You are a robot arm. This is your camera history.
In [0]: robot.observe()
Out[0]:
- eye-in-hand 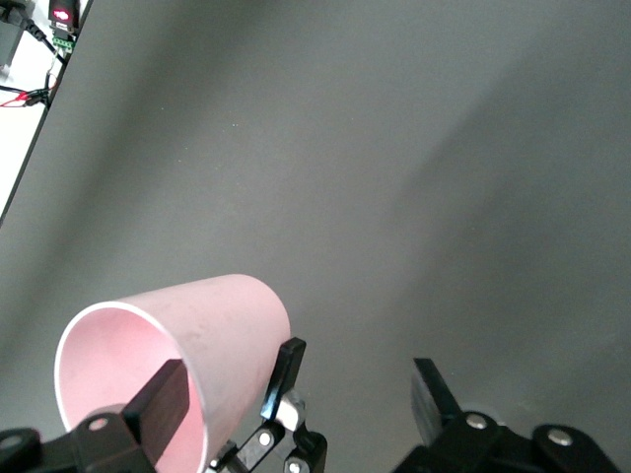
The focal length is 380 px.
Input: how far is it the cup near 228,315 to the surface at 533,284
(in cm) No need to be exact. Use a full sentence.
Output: The straight-line distance between the cup near 228,315 and the surface at 533,284 is 48 cm.
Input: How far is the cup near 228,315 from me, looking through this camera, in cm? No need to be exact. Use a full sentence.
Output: From the lens, the cup near 228,315 is about 18 cm away.
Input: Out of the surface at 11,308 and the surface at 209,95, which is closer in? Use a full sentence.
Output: Comparing the surface at 11,308 and the surface at 209,95, the smaller distance from the camera belongs to the surface at 209,95.
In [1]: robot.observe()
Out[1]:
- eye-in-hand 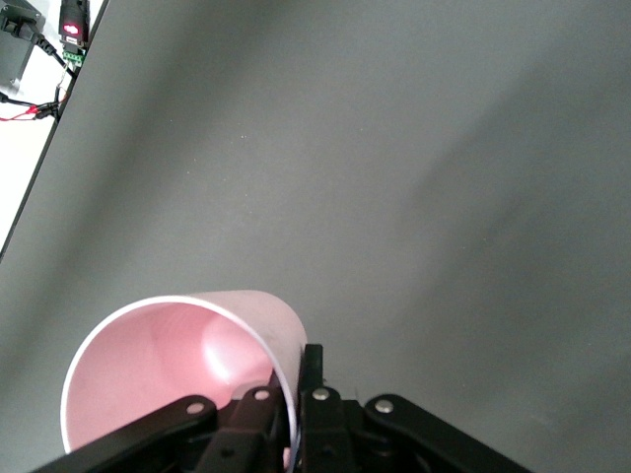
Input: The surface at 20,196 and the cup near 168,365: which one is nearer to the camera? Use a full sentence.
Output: Depth-wise, of the surface at 20,196 and the cup near 168,365, the nearer is the cup near 168,365.
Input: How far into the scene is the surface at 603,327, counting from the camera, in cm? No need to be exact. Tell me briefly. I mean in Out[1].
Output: The surface at 603,327 sits 51 cm from the camera.
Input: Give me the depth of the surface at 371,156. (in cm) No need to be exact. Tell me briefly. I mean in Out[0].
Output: The surface at 371,156 is at a depth of 50 cm.
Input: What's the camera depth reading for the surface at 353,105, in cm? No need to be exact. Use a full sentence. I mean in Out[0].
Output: Seen from the camera, the surface at 353,105 lies at a depth of 49 cm.
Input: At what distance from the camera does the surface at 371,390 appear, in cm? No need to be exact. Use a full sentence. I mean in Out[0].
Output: In camera coordinates, the surface at 371,390 has a depth of 62 cm.
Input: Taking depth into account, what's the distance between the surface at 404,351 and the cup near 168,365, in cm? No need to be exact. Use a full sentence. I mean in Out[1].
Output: A string stretched from the surface at 404,351 to the cup near 168,365 would measure 45 cm.
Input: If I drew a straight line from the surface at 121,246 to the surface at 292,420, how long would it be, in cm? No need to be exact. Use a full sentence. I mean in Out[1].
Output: The surface at 121,246 and the surface at 292,420 are 59 cm apart.
